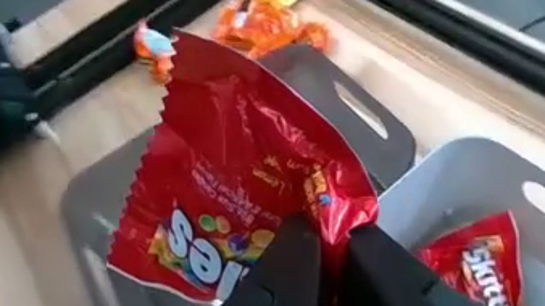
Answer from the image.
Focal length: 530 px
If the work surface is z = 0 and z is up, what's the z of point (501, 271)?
It's 0.9 in up.
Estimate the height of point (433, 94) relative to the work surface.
It's 0.0 in up.
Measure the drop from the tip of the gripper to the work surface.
The tips are 8.7 in up.
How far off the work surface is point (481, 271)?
Its height is 1.0 in.
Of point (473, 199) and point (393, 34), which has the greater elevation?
Point (473, 199) is higher.
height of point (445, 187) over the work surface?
Its height is 2.0 in.
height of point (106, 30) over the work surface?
Its height is 0.6 in.
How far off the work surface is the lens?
It's 12.5 in up.
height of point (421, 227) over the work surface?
It's 1.2 in up.
